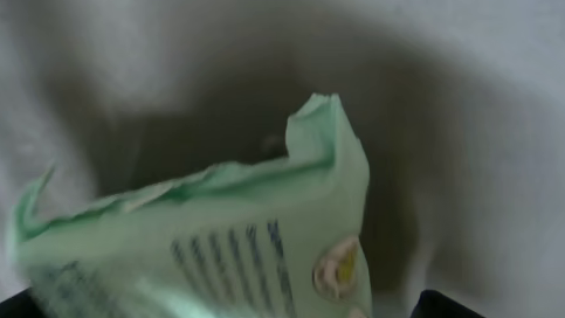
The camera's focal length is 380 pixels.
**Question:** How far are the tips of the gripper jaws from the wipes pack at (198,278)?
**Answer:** 28 mm away.

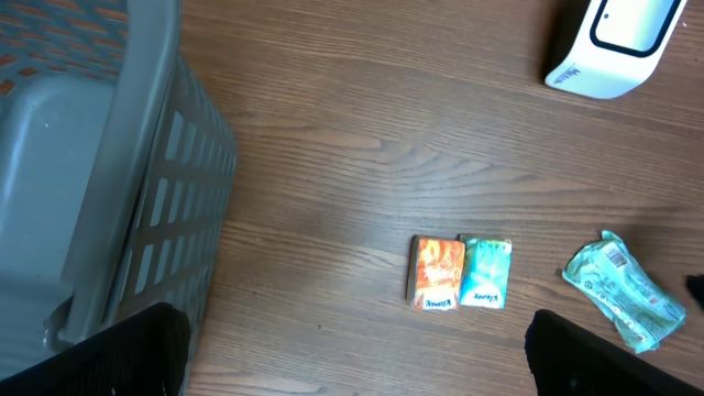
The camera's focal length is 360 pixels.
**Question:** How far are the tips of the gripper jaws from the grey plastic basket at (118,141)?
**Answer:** 94 mm away.

